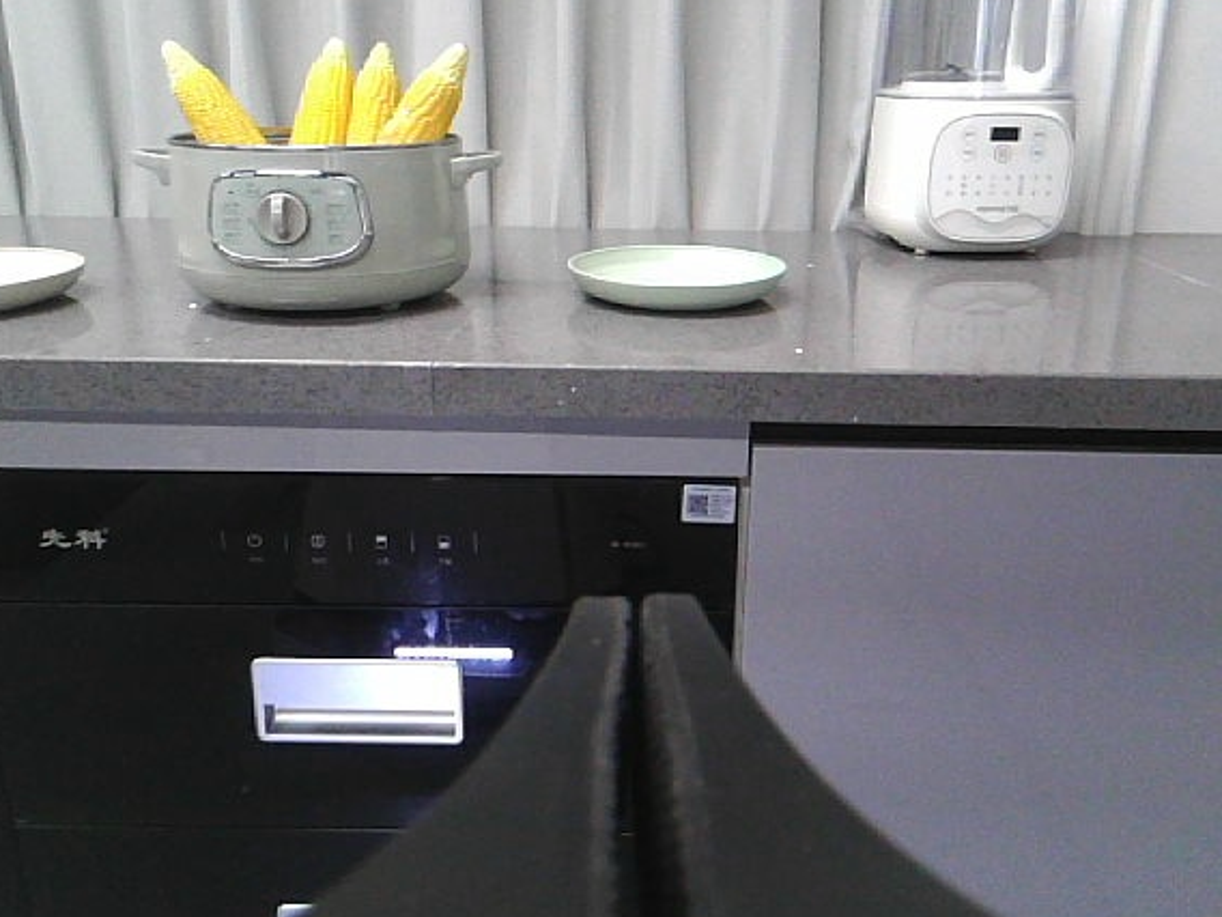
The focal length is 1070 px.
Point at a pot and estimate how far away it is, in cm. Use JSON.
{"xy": [282, 227], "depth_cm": 80.0}
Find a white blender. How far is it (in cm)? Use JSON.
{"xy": [971, 140], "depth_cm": 110.1}
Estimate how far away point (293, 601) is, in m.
0.82
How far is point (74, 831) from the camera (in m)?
0.89
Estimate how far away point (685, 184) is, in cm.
132.6
